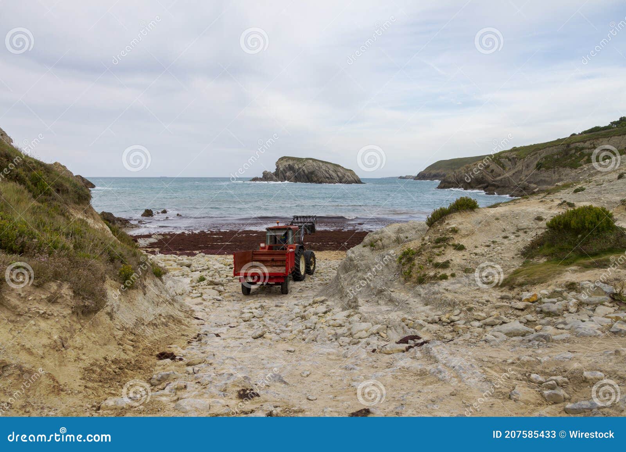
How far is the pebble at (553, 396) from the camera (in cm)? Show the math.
Endpoints: (542, 396), (564, 396)
Real size ≈ 30.3 cm
Size in the image = 564 - 542 = 22 px
Focal length ≈ 360 px
Distance = focal length · real size / size in the image = 360 · 30.3 / 22 = 495.8 cm
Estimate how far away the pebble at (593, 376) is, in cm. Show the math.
Endpoints: (582, 376), (604, 376)
Real size ≈ 31.1 cm
Size in the image = 604 - 582 = 22 px
Distance = focal length · real size / size in the image = 360 · 31.1 / 22 = 508.9 cm
